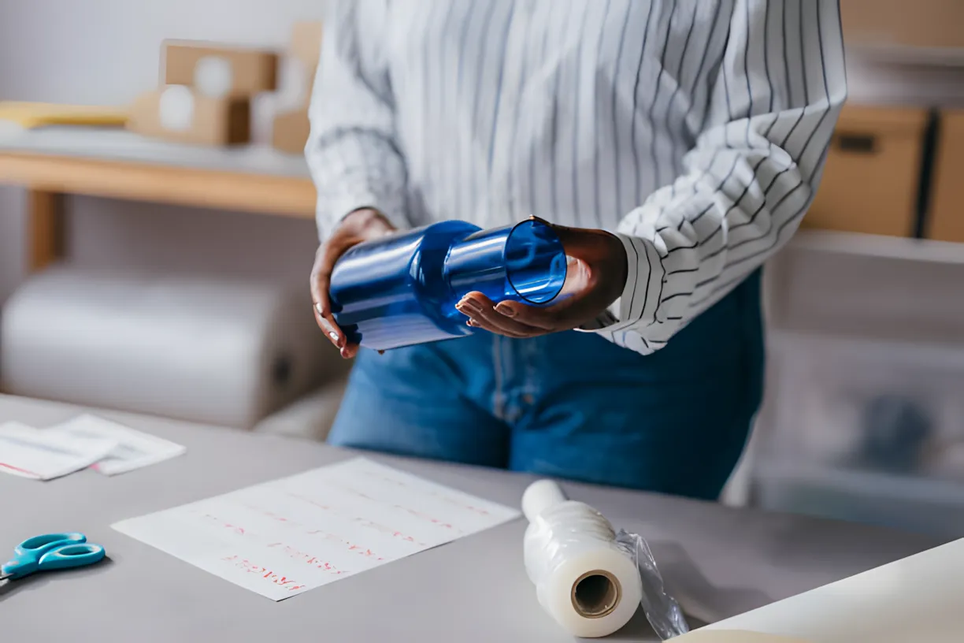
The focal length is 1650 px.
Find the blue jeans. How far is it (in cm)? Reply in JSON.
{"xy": [572, 402], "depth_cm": 163.5}
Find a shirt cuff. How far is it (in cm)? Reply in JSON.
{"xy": [625, 296], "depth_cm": 141.9}
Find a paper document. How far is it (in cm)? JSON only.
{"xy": [315, 527], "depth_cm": 142.4}
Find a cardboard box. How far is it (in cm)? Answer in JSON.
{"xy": [298, 117], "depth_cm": 269.5}
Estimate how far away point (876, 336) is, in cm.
266.0
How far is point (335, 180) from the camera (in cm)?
173.2
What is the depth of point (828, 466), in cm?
272.6
